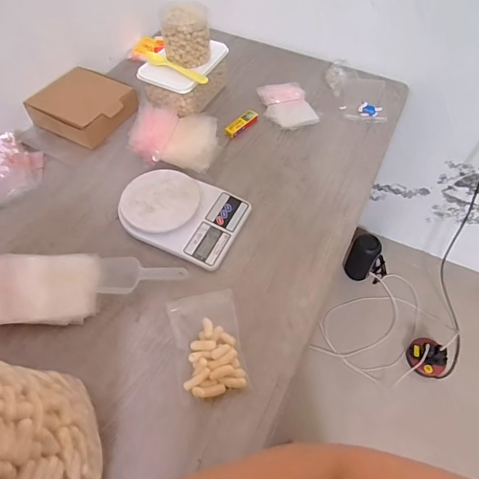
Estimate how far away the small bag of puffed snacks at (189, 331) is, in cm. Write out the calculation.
Edge pixels: (196, 295), (215, 396)
Real size ≈ 15.0 cm
Size in pixels = √((215 − 196)² + (396 − 295)²) = 103 px
Focal length ≈ 380 px
Depth = focal length × real size / size in pixels = 380 × 15.0 / 103 = 55.3 cm
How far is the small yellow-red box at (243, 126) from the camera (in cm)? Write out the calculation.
Edge pixels: (226, 135), (256, 113)
Real size ≈ 8.4 cm
Size in pixels = √((256 − 226)² + (135 − 113)²) = 37 px
Depth = focal length × real size / size in pixels = 380 × 8.4 / 37 = 86.3 cm
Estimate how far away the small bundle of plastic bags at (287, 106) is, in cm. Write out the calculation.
Edge pixels: (257, 89), (318, 121)
Real size ≈ 16.1 cm
Size in pixels = √((318 − 257)² + (121 − 89)²) = 69 px
Depth = focal length × real size / size in pixels = 380 × 16.1 / 69 = 88.7 cm
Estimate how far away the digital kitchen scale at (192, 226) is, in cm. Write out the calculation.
Edge pixels: (124, 188), (236, 237)
Real size ≈ 21.9 cm
Size in pixels = √((236 − 124)² + (237 − 188)²) = 122 px
Depth = focal length × real size / size in pixels = 380 × 21.9 / 122 = 68.2 cm
